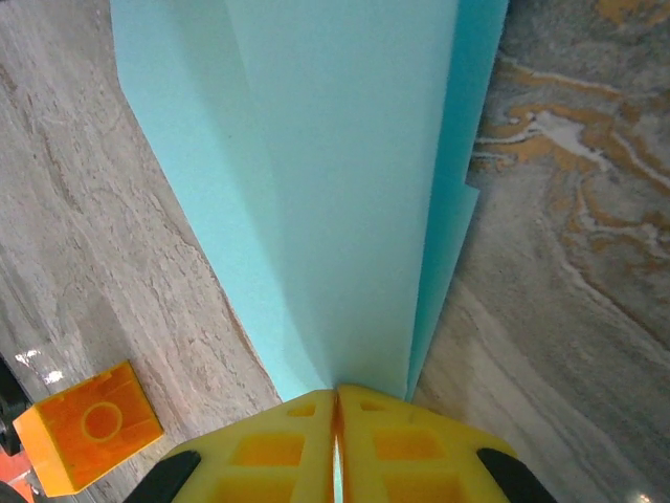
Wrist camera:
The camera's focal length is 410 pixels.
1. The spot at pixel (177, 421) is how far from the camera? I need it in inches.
About 5.7 inches
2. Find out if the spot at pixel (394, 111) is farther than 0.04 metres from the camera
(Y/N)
Y
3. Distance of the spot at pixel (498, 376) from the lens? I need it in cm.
About 7.1 centimetres
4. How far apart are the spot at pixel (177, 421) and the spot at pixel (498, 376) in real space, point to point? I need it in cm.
About 11.8 centimetres
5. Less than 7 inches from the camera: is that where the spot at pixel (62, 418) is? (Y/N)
Y
